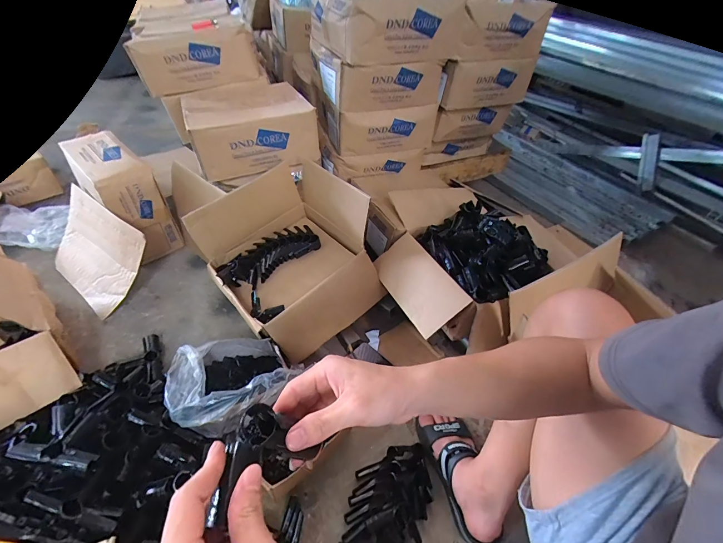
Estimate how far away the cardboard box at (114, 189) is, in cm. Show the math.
Endpoints: (81, 135), (176, 250)
Actual span ≈ 44.5 cm
Span in the image = sqrt((176 - 81)^2 + (250 - 135)^2) = 149 px
Focal length ≈ 330 px
Depth = focal length * actual span / span in the image = 330 * 44.5 / 149 = 98.6 cm
